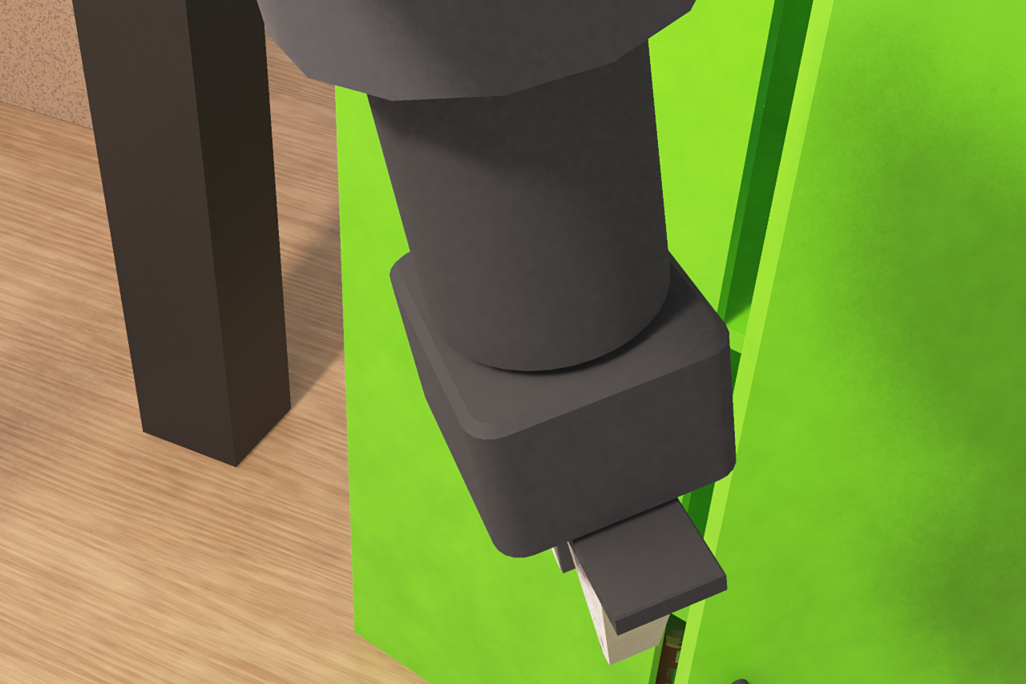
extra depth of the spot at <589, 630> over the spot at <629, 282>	0.904 m.
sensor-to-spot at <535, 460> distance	0.244 m.
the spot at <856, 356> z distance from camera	0.539 m.
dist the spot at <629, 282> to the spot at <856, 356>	0.329 m.
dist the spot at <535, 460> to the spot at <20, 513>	1.414 m.
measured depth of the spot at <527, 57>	0.181 m.
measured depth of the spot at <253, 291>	1.505 m.
